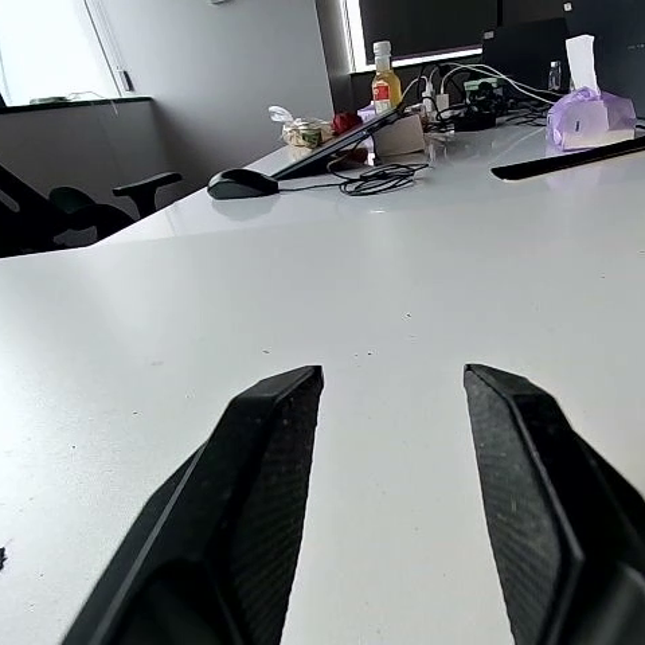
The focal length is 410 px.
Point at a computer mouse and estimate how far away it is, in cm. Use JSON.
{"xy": [245, 183], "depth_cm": 57.8}
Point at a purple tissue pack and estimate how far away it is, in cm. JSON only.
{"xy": [589, 113], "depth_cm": 53.3}
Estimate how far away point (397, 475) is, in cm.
14.1
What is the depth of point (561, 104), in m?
0.570
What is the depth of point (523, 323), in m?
0.212
